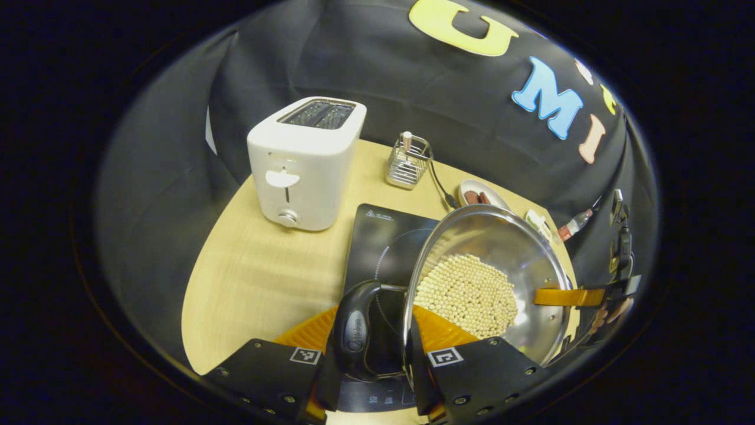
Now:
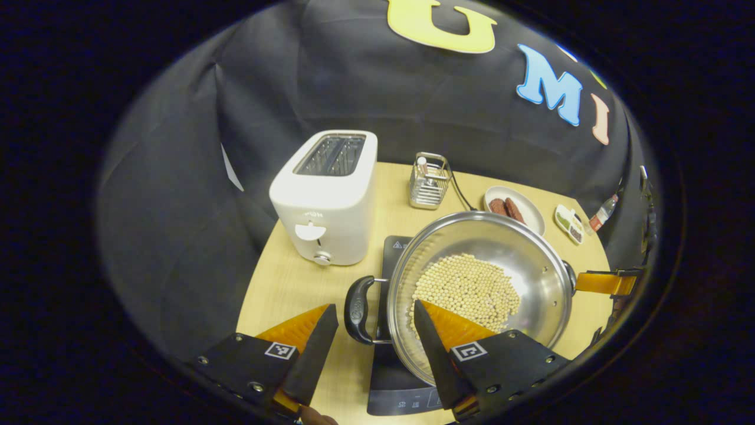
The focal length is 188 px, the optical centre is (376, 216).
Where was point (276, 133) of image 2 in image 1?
[264, 97]
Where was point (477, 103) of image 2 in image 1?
[469, 99]
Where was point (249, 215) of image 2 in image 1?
[217, 177]
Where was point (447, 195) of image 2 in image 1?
[424, 179]
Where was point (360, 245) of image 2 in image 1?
[331, 207]
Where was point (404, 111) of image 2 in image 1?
[396, 94]
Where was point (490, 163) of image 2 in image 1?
[468, 158]
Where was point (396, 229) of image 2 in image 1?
[367, 202]
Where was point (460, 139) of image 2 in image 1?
[444, 130]
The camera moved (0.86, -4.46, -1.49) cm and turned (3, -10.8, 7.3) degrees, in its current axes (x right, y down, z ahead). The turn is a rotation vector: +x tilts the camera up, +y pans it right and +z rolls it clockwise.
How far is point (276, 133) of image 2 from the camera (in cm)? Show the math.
In image 1: (264, 97)
Lens distortion: too large to triangulate
Depth: about 48.4 cm
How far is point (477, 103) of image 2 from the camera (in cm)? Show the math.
In image 1: (469, 99)
Lens distortion: too large to triangulate
Depth: about 39.3 cm
